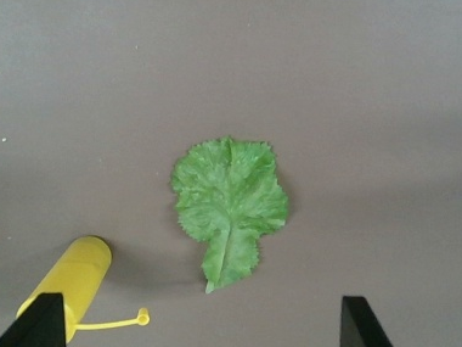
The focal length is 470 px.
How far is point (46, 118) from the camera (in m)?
0.483
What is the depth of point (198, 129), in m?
0.487
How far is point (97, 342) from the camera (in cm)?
52.7
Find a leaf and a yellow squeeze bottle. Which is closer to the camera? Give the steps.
Leaf: at (231, 200), depth ≈ 49.2 cm
Yellow squeeze bottle: at (78, 273), depth ≈ 42.8 cm
Depths: 42.8 < 49.2
Answer: yellow squeeze bottle
